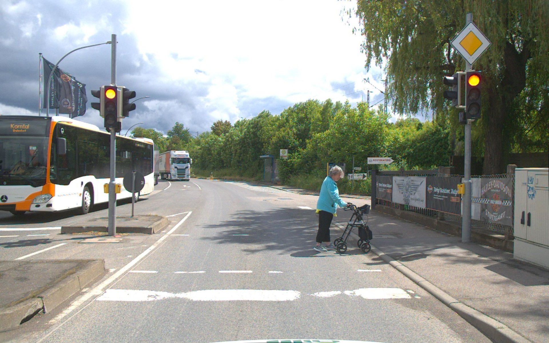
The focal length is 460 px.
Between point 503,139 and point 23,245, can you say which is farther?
point 503,139

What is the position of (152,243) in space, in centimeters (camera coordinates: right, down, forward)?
(-258, 146, 943)

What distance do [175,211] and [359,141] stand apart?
21.0m

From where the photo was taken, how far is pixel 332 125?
37192mm

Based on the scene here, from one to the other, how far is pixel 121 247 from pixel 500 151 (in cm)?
1690

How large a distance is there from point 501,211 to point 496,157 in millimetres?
12844

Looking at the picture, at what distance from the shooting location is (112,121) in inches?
391

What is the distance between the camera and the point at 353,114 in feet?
114

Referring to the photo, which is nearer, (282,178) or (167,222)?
(167,222)

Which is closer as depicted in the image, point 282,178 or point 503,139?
point 503,139

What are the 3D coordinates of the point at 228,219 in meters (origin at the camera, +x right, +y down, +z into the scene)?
(-1.55, 1.47, 14.06)

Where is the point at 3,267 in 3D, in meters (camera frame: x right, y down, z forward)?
(-3.72, 1.27, 6.23)

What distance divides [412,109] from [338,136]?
1659cm

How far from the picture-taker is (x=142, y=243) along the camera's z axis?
940 centimetres

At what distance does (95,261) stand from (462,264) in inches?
214

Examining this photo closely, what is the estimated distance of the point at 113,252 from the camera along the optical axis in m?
8.32

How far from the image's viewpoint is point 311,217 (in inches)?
580

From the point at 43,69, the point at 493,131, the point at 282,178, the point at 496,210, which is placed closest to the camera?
the point at 496,210

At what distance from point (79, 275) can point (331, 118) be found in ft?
120

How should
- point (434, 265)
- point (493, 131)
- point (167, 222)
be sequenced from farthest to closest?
point (493, 131)
point (167, 222)
point (434, 265)

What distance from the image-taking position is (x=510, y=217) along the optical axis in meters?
8.13

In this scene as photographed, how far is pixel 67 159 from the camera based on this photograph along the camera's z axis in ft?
47.3

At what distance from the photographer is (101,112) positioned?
396 inches
